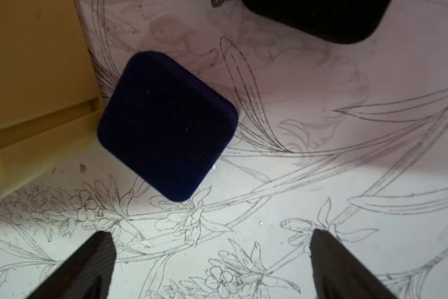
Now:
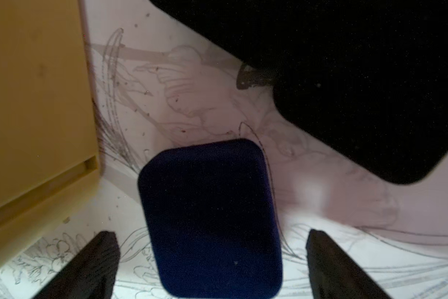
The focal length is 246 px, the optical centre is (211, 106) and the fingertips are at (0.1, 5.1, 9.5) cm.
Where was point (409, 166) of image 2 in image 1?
[360, 23]
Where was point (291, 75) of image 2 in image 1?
out of view
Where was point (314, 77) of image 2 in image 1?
out of view
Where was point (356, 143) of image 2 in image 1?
[313, 10]
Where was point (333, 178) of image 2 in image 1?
[308, 71]
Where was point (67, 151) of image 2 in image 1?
[69, 90]
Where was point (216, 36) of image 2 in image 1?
out of view
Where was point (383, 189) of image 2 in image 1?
[353, 69]
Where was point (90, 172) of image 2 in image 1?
[96, 111]
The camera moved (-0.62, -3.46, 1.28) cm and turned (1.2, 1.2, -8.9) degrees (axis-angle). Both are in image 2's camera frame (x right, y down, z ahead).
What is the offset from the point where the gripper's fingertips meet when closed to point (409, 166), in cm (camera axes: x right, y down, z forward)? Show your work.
Match in image 1: (360, 23)
Lens distortion: small, but non-square pixels can throw off triangulation
Estimated depth: about 7.5 cm
Right of the camera = (x - centre x) * depth / focal length = (409 - 211) * 7.5 / 246 = 6.0 cm
Down from the camera = (y - centre y) * depth / focal length = (166 - 106) * 7.5 / 246 = 1.8 cm
Offset = (right, down, depth) - fingertips = (6.0, 1.8, 7.5) - (0.1, 5.1, 9.5) = (5.9, -3.3, -2.0) cm
Would closing now pinch that exact spot? no
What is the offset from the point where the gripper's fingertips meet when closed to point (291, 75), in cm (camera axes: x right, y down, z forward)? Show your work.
Match in image 1: out of view, so can't triangulate
Estimated depth: about 7.9 cm
Right of the camera = (x - centre x) * depth / focal length = (291 - 211) * 7.9 / 246 = 2.6 cm
Down from the camera = (y - centre y) * depth / focal length = (75 - 106) * 7.9 / 246 = -1.0 cm
Offset = (right, down, depth) - fingertips = (2.6, -1.0, 7.9) - (0.1, 5.1, 9.5) = (2.5, -6.1, -1.6) cm
Would closing now pinch that exact spot? no
